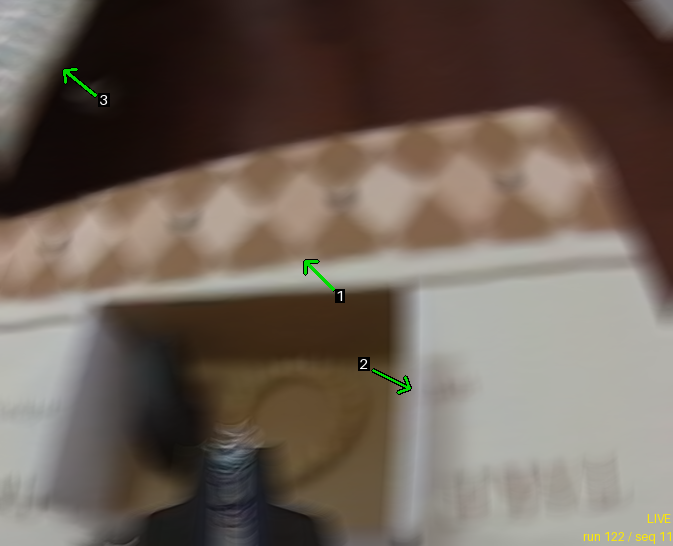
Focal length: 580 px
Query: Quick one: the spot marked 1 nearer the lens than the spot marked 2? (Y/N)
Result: N
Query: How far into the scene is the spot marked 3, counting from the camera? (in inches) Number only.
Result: 61.5
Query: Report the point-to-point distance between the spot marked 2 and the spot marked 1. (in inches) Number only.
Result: 6.3
